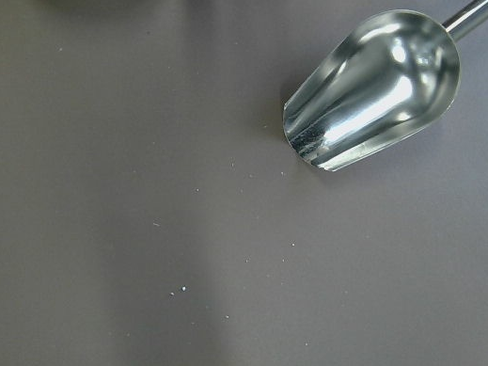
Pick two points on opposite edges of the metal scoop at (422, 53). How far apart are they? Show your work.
Real size ≈ 8.7 cm
Edge pixels: (382, 13), (457, 88)
Apparent size = √((457 - 382)² + (88 - 13)²) = 106 px
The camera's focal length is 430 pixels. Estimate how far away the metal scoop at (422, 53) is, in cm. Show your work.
Depth = focal length × real size / apparent size = 430 × 8.7 / 106 = 35.3 cm
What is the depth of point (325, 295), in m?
0.380
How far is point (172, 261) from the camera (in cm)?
38.0
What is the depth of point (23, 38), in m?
0.383
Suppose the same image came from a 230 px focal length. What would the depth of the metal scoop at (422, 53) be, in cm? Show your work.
Depth = focal length × real size / apparent size = 230 × 8.7 / 106 = 18.9 cm
